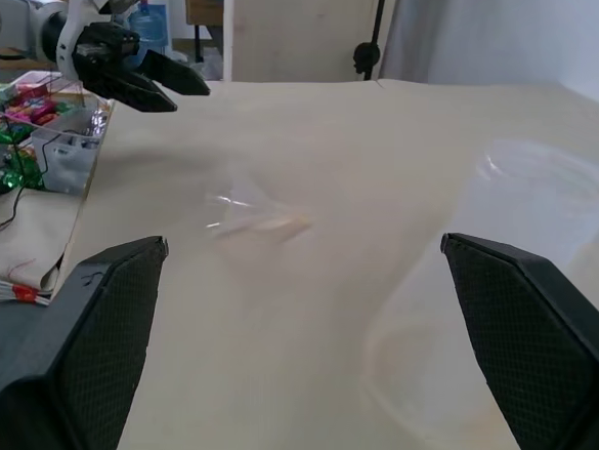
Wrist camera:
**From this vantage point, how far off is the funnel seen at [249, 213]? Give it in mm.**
335 mm.

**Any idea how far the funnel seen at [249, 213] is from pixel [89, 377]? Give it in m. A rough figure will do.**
0.28 m.

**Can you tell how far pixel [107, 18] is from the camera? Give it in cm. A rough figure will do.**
34 cm.

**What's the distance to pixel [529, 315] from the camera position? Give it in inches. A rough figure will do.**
3 in.

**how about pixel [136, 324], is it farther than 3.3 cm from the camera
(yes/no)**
Yes.

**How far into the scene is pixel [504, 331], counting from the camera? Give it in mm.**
77 mm.

